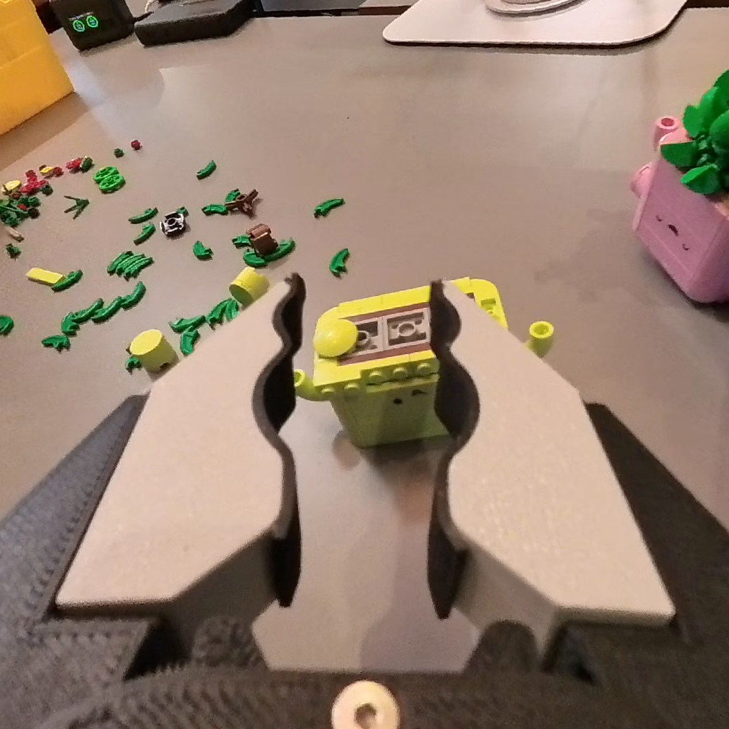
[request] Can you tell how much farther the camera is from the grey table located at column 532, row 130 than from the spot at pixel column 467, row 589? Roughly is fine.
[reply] 24 cm
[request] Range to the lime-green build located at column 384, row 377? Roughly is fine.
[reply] 18 cm
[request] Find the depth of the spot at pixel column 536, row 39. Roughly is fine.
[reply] 38 cm
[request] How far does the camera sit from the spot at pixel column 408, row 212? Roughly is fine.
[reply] 30 cm
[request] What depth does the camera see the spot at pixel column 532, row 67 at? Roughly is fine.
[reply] 37 cm
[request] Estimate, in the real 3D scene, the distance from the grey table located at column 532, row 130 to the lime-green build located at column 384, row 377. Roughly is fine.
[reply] 22 cm
